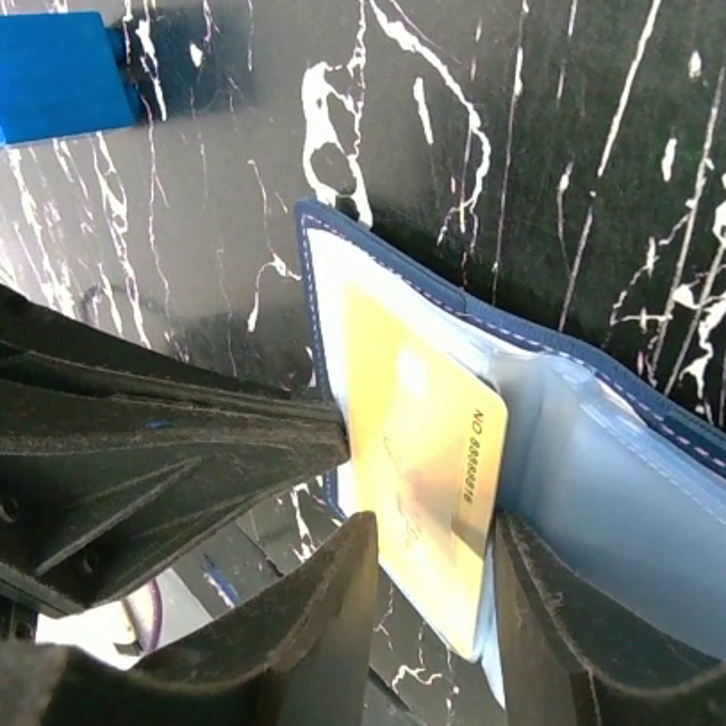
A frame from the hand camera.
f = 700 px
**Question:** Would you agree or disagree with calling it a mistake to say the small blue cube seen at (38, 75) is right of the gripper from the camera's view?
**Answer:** agree

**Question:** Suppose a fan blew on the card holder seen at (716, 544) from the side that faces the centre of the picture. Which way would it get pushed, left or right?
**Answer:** right

